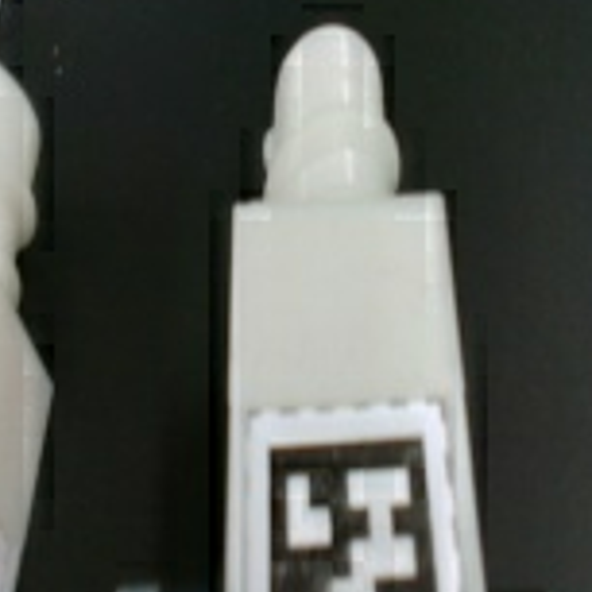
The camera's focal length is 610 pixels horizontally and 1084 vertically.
straight-line distance the surface at (415, 118) to the surface at (148, 303) ... 59 mm
distance camera to the surface at (501, 129) ... 127 mm
measured depth of the surface at (56, 365) ... 118 mm
sensor-to-surface at (473, 268) distance ... 117 mm
